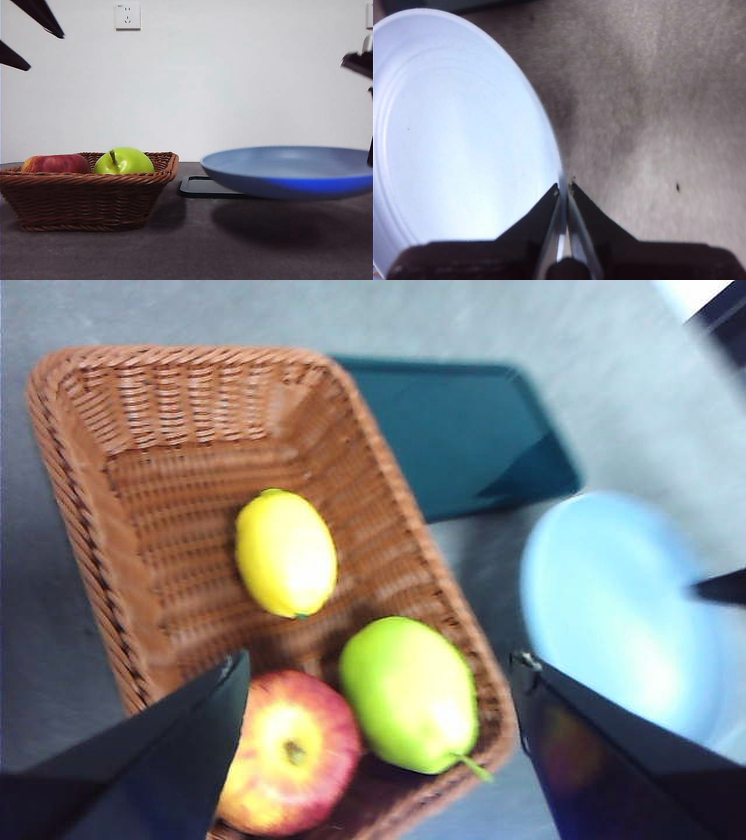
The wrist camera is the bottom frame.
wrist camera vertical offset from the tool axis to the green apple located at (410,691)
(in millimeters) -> down 87
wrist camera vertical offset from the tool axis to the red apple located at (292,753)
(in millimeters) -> down 94
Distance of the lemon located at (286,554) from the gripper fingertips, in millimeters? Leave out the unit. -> 172
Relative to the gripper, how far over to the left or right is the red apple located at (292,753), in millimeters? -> left 41
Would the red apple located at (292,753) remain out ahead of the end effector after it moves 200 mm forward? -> No
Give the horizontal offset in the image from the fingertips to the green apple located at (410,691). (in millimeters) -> right 15
